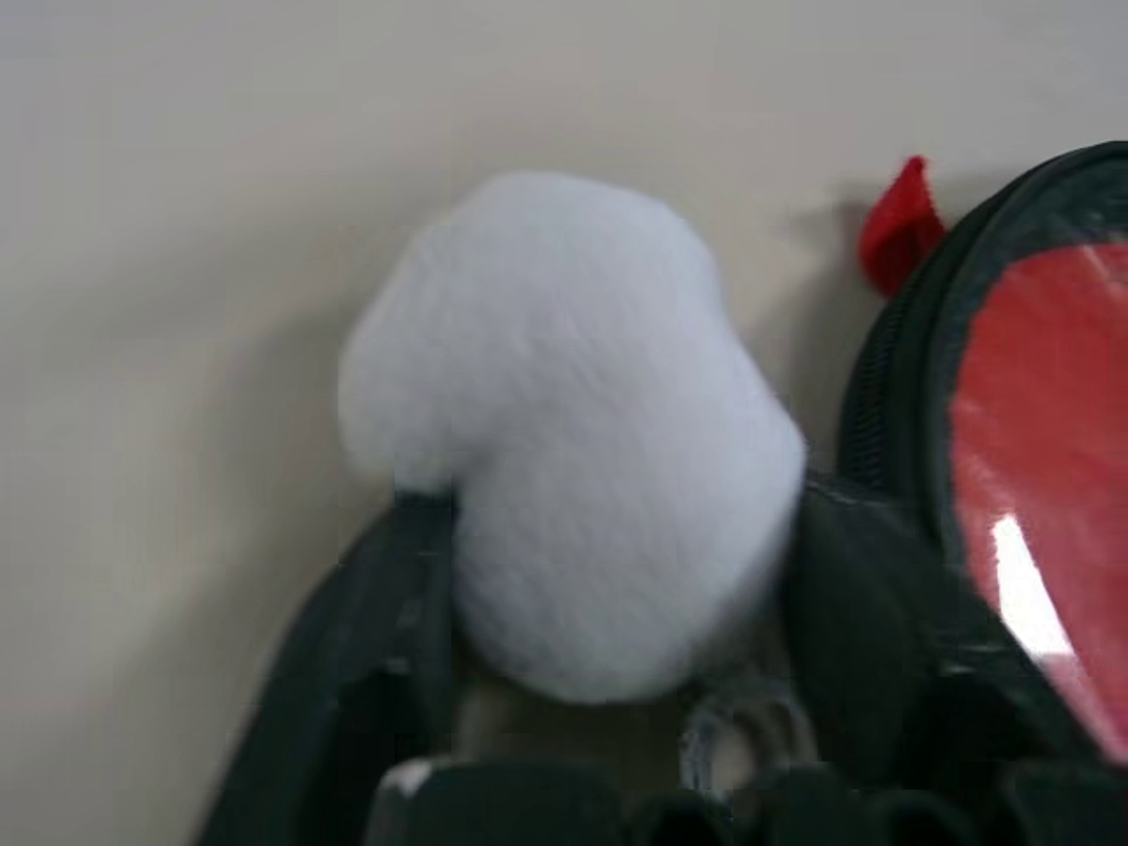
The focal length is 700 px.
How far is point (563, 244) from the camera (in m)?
0.08
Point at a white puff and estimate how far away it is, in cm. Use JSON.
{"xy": [547, 362], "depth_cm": 7.7}
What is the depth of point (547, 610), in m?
0.08
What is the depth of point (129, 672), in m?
0.09
